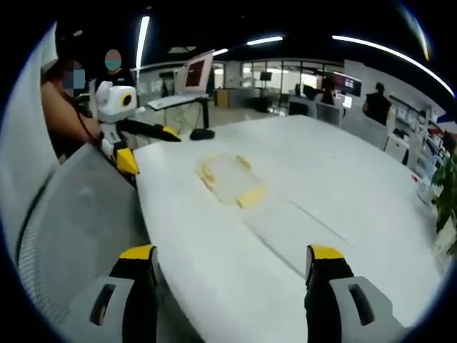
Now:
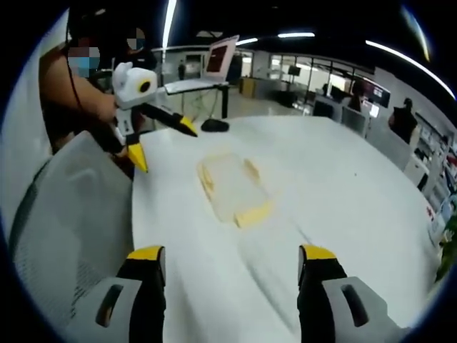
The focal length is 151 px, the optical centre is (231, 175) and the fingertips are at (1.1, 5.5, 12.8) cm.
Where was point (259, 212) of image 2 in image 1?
[257, 195]
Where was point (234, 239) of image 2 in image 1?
[239, 218]
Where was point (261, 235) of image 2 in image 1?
[263, 211]
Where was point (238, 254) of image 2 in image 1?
[246, 228]
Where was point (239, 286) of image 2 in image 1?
[252, 253]
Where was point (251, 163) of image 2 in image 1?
[242, 157]
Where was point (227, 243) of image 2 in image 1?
[235, 221]
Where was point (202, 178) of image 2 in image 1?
[201, 174]
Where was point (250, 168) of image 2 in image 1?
[242, 162]
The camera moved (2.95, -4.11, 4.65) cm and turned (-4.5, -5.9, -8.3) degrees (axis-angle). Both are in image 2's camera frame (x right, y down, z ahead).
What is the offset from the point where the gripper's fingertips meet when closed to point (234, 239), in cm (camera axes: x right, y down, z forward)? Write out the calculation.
Match in image 1: (239, 218)
Lens distortion: too large to triangulate
Depth by eye ≈ 21.6 cm
Right of the camera ≈ 0.5 cm
Down from the camera ≈ 9.8 cm
From the fingertips = (right, down, depth) - fingertips = (0.5, 9.8, 21.6) - (1.1, 5.5, 12.8) = (-0.6, 4.3, 8.8) cm
Between the fingers? no
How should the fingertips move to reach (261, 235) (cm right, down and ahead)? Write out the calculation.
Match in image 1: (263, 211)
Lens distortion: too large to triangulate
Depth by eye ≈ 22.4 cm
Right of the camera ≈ 4.9 cm
Down from the camera ≈ 9.5 cm
From the fingertips = (right, down, depth) - fingertips = (4.9, 9.5, 22.4) - (1.1, 5.5, 12.8) = (3.8, 4.0, 9.6) cm
Between the fingers? no
